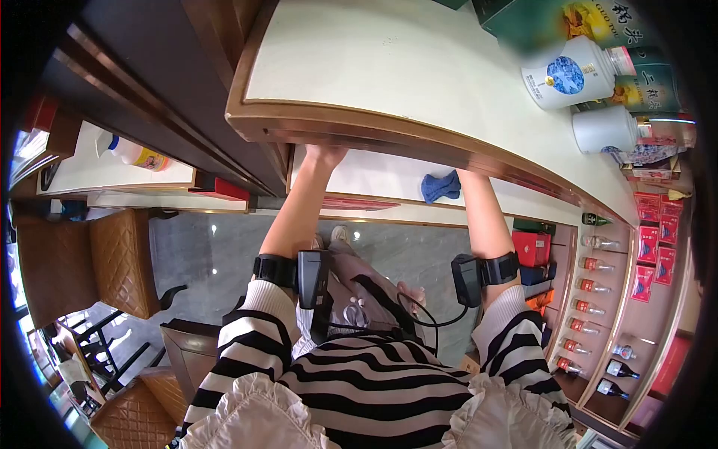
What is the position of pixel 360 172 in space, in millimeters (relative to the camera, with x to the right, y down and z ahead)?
(5, -131, 533)

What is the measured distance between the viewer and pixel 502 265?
24.5 cm

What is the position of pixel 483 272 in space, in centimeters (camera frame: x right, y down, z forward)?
(15.8, 5.6, 25.8)

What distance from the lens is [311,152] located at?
1.095 ft

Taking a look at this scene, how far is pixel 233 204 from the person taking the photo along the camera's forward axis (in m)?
0.905

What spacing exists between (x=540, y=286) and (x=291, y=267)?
1585mm

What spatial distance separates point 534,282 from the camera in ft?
3.589

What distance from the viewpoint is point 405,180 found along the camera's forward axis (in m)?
0.554

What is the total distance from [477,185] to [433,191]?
0.289 m

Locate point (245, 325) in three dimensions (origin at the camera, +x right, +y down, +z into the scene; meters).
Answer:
(-0.114, 0.098, 0.196)

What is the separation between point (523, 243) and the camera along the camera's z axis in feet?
3.952

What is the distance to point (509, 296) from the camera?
234 mm

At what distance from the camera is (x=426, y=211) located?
111.5 centimetres

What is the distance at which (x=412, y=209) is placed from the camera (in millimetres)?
1086
